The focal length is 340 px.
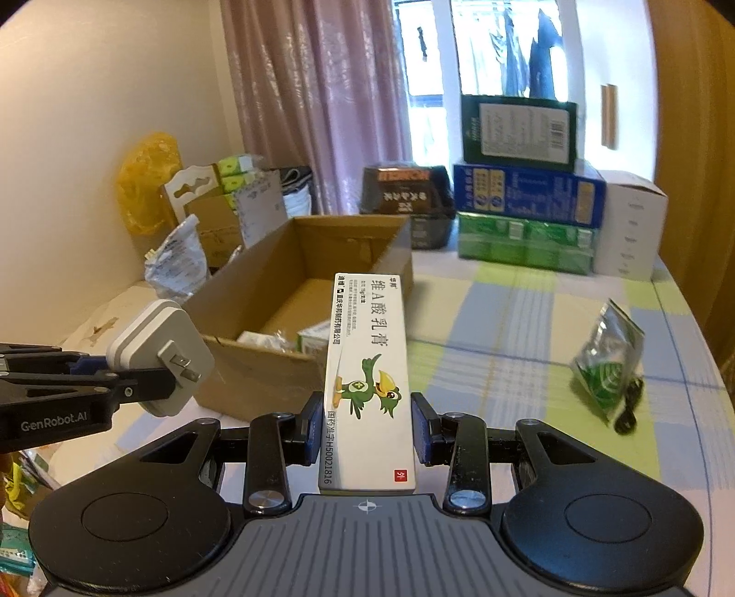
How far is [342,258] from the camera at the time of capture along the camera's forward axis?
1.970 ft

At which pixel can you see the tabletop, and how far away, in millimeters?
[528,322], 476 millimeters

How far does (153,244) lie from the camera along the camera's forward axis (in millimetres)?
1514

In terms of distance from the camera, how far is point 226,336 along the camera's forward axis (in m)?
0.455

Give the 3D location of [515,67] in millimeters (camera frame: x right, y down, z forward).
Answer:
(878, -1476, 1485)

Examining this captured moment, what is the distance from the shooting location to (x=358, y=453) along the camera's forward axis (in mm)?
118

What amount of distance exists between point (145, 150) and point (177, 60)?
682 mm

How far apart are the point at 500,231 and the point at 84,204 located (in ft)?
5.504

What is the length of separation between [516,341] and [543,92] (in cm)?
196.3

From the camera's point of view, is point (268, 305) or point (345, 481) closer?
point (345, 481)

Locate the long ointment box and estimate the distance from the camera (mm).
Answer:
(369,381), 139 mm

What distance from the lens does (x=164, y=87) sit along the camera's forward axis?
1321 millimetres

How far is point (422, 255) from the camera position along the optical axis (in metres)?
0.688

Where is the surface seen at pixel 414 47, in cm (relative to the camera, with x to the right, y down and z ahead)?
(24.0, -134.9, 131.7)

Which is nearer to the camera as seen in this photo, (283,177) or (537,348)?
(537,348)

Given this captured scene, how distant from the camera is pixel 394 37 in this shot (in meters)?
1.178

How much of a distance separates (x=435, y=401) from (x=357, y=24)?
1.707 metres

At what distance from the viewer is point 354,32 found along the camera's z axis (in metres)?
1.228

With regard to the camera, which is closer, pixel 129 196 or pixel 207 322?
pixel 207 322
